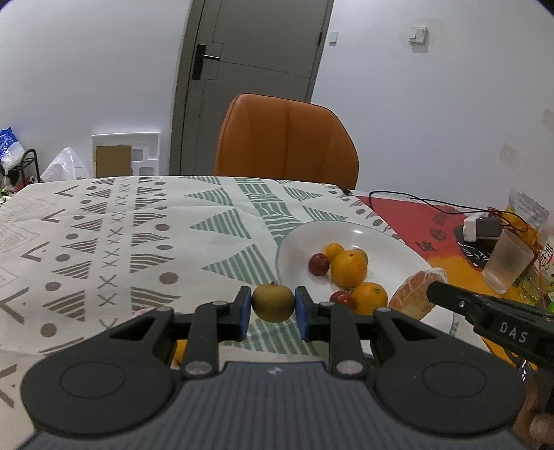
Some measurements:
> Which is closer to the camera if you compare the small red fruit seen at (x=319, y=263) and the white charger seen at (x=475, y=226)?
The small red fruit.
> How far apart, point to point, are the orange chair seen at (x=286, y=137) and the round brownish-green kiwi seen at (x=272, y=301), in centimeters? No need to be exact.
70 cm.
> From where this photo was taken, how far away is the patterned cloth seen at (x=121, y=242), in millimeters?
263 mm.
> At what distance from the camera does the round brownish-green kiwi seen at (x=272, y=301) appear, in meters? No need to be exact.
0.13 m.
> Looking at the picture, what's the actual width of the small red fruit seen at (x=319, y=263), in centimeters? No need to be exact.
2 cm.
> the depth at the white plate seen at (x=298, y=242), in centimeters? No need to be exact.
29 cm.
